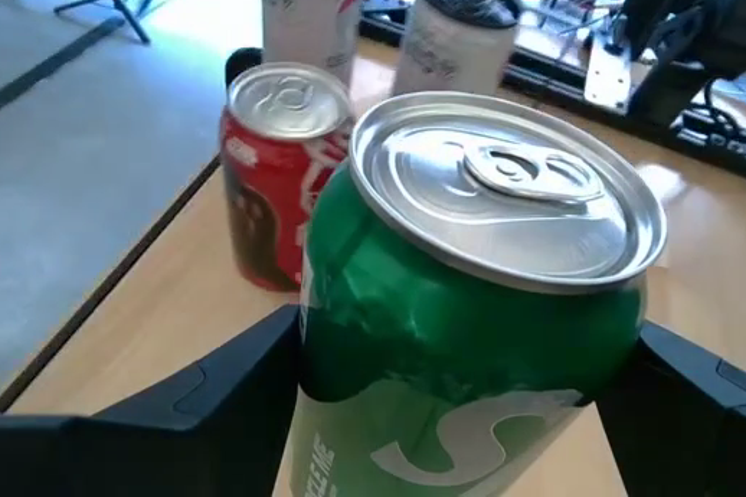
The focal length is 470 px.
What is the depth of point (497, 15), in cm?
22.9
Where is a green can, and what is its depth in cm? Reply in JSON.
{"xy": [488, 229], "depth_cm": 7.1}
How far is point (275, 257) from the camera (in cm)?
25.5
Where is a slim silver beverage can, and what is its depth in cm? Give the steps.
Position in the image: (313, 6)
Edge pixels: (264, 31), (356, 31)
Span in pixels = 356 - 264 = 92 px
Actual span ≈ 5.3 cm
Distance from the camera = focal length · actual span / span in pixels = 470 · 5.3 / 92 = 27.1 cm
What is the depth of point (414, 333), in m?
0.068
